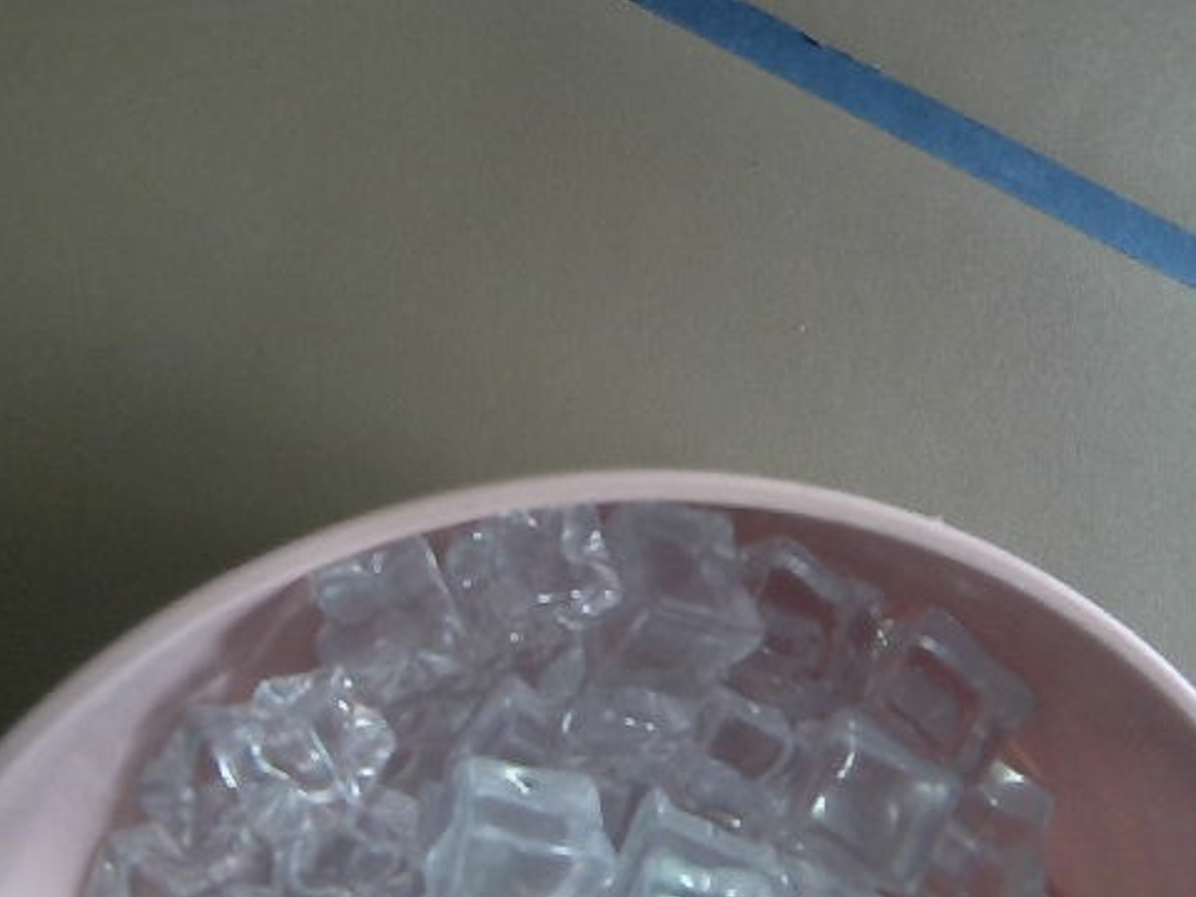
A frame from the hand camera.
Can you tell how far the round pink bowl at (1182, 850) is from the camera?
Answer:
about 171 millimetres
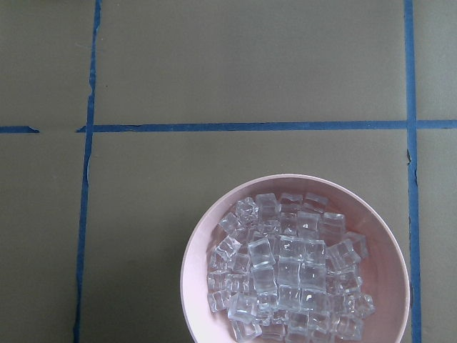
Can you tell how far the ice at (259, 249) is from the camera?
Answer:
about 345 millimetres
